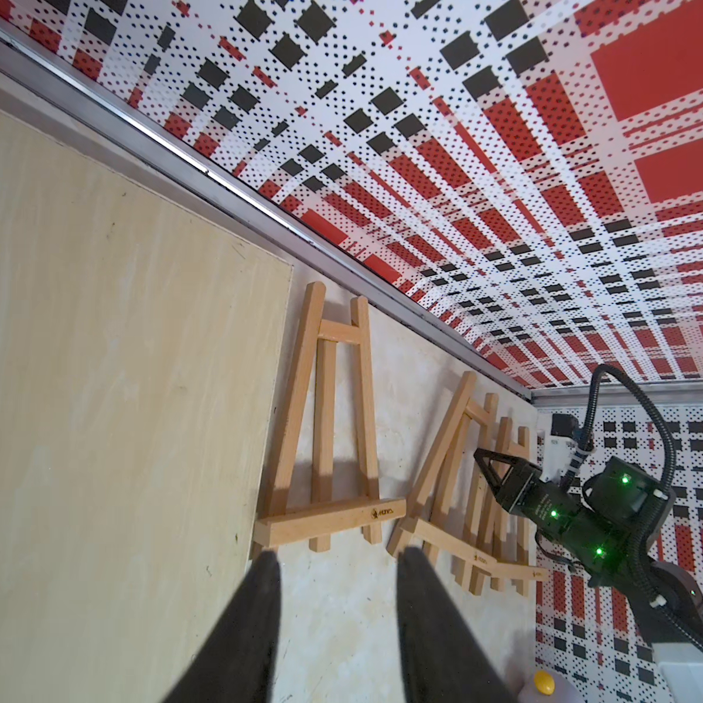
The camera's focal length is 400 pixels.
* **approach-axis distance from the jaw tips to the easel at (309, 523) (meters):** 0.203
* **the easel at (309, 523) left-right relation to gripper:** left
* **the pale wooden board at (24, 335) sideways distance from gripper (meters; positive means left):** 0.212
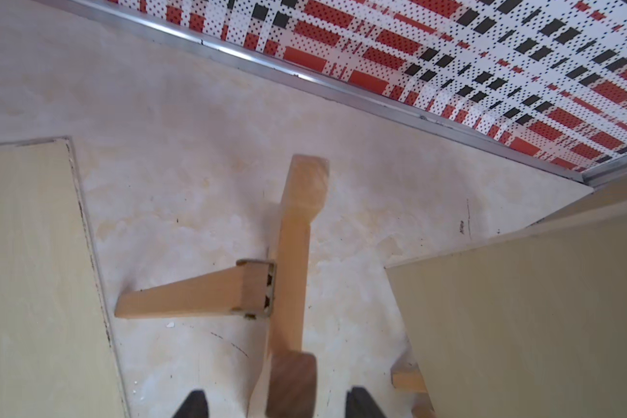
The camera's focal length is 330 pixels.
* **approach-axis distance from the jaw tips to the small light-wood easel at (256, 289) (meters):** 0.051
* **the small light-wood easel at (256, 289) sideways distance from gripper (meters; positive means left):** 0.008
